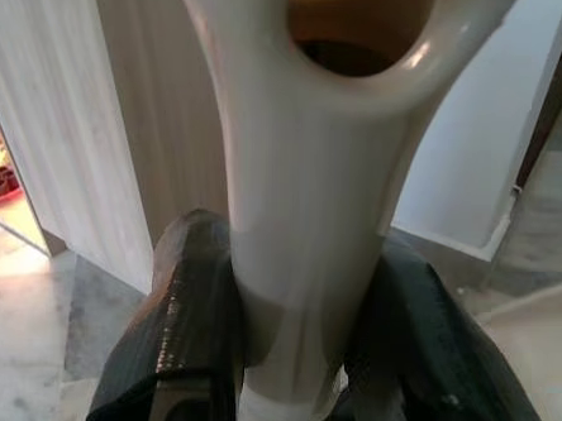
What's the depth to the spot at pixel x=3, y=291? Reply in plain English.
Measured from the camera, the spot at pixel x=3, y=291 is 114.8 cm away.
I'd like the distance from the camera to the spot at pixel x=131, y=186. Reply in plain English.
The camera sees the spot at pixel x=131, y=186 at a depth of 83.3 cm.
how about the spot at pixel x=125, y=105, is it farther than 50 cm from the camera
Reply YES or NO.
YES.
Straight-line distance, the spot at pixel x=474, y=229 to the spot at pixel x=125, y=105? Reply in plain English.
The spot at pixel x=474, y=229 and the spot at pixel x=125, y=105 sit about 73.2 cm from each other.
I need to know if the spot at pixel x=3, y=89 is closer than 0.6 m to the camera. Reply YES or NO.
NO.
